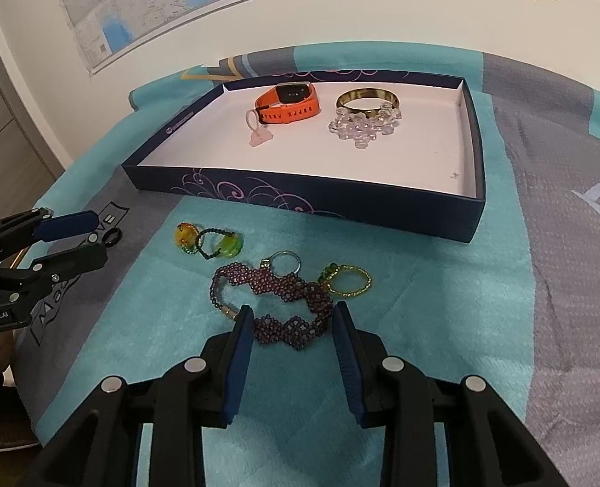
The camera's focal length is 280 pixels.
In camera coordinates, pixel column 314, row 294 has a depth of 13.7 centimeters.
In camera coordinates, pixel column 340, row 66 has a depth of 32.0 centimeters.
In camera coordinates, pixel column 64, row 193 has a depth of 32.1 centimeters.
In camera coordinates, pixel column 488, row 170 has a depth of 16.4 centimeters.
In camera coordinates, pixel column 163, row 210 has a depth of 21.7 centimeters.
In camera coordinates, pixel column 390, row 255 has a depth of 14.3 centimeters.
